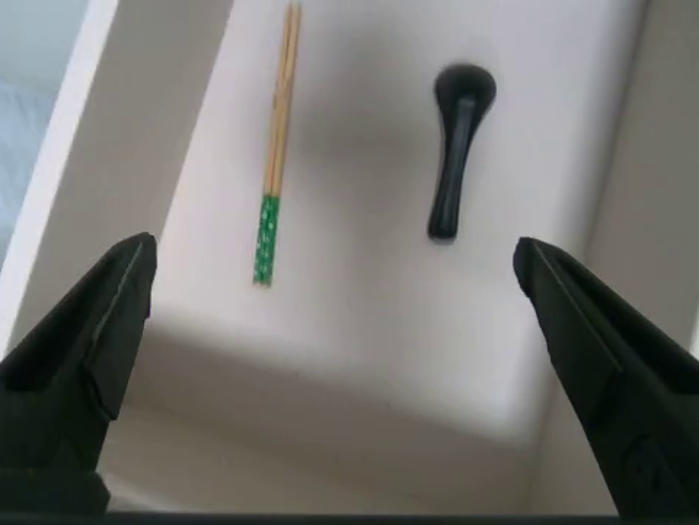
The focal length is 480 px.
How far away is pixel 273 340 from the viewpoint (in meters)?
0.38

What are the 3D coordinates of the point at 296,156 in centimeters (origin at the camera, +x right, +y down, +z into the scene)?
(-4.5, -8.7, 38.9)

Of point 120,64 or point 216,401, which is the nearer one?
point 120,64

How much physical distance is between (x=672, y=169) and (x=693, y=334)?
0.327 ft

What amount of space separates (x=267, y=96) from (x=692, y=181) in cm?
29.6

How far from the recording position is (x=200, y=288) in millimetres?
377

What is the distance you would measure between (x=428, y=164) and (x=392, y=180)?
31 millimetres

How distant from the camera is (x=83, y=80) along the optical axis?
24.8 centimetres

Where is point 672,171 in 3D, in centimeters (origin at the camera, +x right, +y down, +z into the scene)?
(18.1, -5.1, 28.4)

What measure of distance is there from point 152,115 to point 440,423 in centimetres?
30.8

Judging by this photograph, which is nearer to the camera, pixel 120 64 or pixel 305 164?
pixel 120 64

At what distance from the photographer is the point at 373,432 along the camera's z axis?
0.36m

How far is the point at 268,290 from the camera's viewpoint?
1.244ft

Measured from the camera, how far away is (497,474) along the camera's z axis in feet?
1.19

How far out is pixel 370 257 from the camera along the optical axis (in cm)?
38.2

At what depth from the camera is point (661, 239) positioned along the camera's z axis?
0.28 m

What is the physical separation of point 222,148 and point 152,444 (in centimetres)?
23.3

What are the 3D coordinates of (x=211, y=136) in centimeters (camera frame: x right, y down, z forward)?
(-11.6, -10.6, 38.6)

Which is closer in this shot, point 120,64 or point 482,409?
point 120,64

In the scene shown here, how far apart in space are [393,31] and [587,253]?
230 millimetres

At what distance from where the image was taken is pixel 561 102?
0.38m
